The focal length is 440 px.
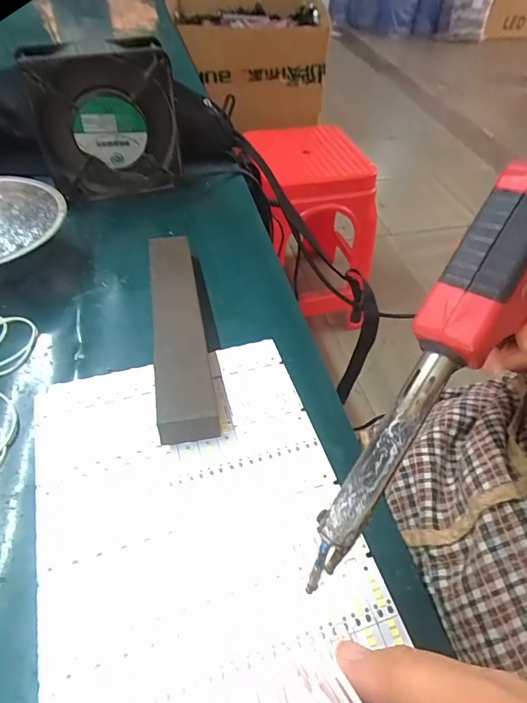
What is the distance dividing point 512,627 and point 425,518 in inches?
2.64

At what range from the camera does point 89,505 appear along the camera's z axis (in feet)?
0.721

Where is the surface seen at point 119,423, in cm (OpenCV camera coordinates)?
(-8.2, 4.1, 25.1)

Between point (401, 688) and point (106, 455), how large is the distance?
6.70 inches

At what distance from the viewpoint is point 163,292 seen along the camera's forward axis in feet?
0.972

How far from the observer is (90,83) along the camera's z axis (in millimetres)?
354

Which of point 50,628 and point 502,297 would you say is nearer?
point 502,297

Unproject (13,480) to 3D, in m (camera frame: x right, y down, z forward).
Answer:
(-0.136, 0.070, 0.238)

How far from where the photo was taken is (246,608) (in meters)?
0.193

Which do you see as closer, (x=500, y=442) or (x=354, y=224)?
(x=500, y=442)

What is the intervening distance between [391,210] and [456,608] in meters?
1.720

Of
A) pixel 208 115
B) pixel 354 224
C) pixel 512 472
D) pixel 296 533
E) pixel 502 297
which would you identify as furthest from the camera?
pixel 354 224

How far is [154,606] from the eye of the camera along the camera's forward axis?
0.191m

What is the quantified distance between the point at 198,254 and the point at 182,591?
258 millimetres

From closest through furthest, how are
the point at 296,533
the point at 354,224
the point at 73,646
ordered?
the point at 73,646 < the point at 296,533 < the point at 354,224

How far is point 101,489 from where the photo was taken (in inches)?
8.89

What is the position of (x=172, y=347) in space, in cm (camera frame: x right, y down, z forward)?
(-5.4, -0.2, 26.3)

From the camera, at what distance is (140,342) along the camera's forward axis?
306 millimetres

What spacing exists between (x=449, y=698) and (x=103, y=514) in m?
0.162

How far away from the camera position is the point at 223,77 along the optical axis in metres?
1.281

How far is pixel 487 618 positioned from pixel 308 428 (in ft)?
0.419

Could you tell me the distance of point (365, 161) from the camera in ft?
3.405

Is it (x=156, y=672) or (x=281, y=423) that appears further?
(x=281, y=423)
